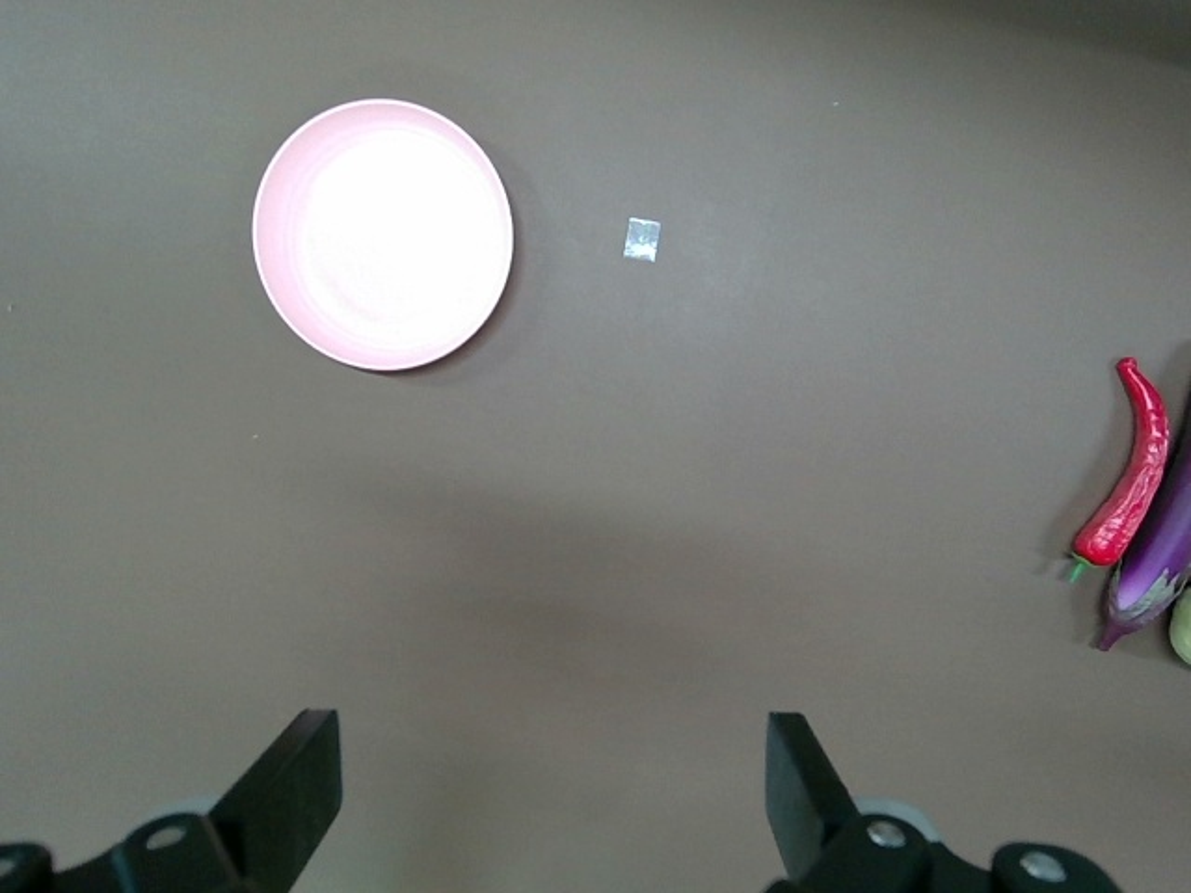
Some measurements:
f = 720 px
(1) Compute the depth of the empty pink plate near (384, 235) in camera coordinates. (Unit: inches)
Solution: The empty pink plate near (384, 235) sits 21.9 in from the camera.
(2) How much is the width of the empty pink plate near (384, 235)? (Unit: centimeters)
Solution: In reality, the empty pink plate near (384, 235) is 19.9 cm wide.
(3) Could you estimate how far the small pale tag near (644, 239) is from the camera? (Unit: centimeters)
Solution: The z-distance from the camera to the small pale tag near (644, 239) is 55.3 cm.
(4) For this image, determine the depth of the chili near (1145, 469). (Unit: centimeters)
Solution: Measured from the camera, the chili near (1145, 469) is 53.6 cm away.
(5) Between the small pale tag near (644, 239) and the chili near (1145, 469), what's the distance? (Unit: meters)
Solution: The chili near (1145, 469) lies at a distance from the small pale tag near (644, 239) of about 0.415 m.
